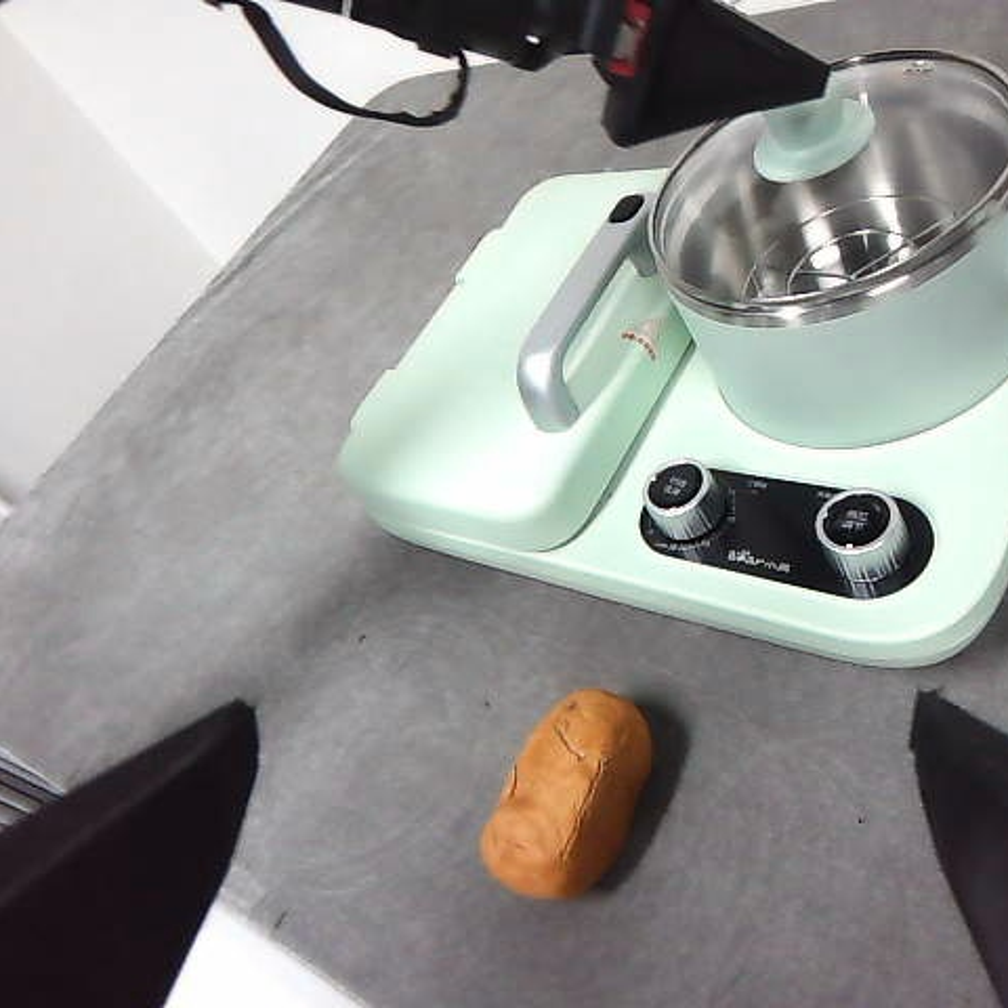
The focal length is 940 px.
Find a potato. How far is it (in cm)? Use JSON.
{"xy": [555, 834], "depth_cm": 38.2}
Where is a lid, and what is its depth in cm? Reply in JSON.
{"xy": [803, 211], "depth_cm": 40.4}
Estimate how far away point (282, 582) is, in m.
0.629
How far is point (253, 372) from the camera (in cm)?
82.0
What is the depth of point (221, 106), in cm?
127.9
